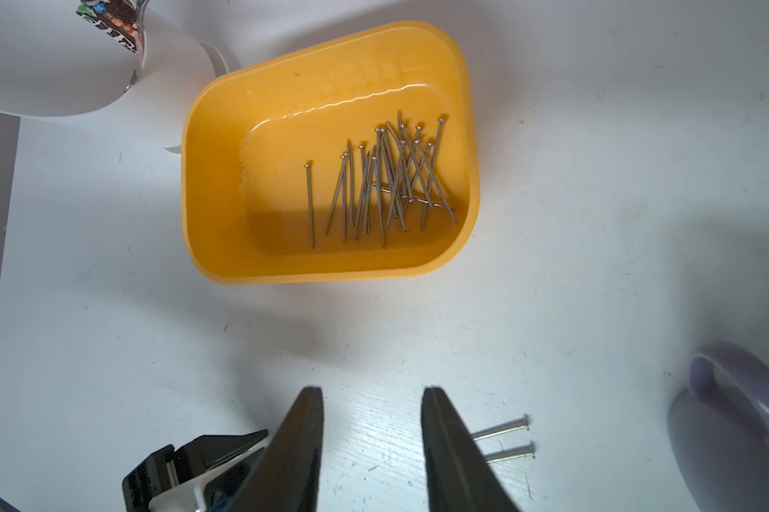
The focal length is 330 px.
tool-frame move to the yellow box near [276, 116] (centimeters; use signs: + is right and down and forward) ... [-9.5, -2.6, 27.0]
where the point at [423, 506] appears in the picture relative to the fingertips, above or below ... below
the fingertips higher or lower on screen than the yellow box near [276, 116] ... lower
